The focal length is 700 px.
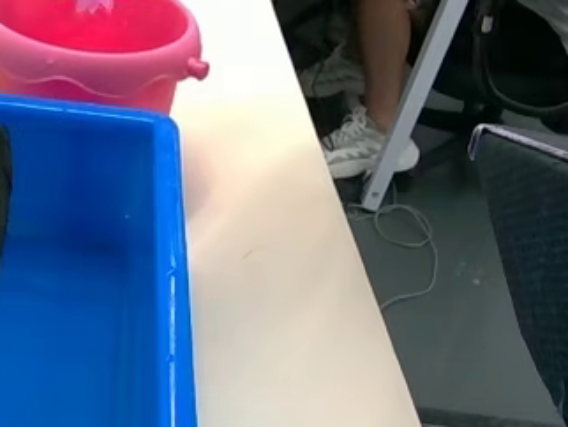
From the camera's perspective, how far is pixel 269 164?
438 millimetres

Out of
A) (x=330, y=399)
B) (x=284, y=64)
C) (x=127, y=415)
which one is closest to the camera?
(x=127, y=415)

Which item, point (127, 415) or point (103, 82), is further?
point (103, 82)

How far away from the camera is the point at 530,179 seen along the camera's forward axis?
88mm

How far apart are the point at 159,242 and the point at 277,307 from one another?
0.115 metres

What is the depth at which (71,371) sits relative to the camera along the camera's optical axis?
26.4cm

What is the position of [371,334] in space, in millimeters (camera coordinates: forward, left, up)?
(347, -41, -58)

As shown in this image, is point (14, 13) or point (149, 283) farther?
point (14, 13)

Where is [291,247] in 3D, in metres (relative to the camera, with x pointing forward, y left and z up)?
(0.383, -0.003, -0.018)

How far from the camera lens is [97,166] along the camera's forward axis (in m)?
0.300

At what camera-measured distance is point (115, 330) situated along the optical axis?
0.287 meters

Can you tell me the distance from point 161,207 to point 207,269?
0.333 ft

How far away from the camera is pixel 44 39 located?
371 mm

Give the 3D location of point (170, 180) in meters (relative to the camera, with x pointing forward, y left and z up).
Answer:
(0.267, 0.045, 0.013)

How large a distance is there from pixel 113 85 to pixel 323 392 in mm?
166

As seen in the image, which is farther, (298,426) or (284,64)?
(284,64)

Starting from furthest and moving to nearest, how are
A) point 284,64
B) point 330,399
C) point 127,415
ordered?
point 284,64, point 330,399, point 127,415

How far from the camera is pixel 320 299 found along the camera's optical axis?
0.357 m

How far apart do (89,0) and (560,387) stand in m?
0.329

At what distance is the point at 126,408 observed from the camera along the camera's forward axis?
9.86 inches

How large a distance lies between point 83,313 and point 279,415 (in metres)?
0.092

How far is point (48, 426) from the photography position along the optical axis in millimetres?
242

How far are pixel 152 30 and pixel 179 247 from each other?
0.173 meters
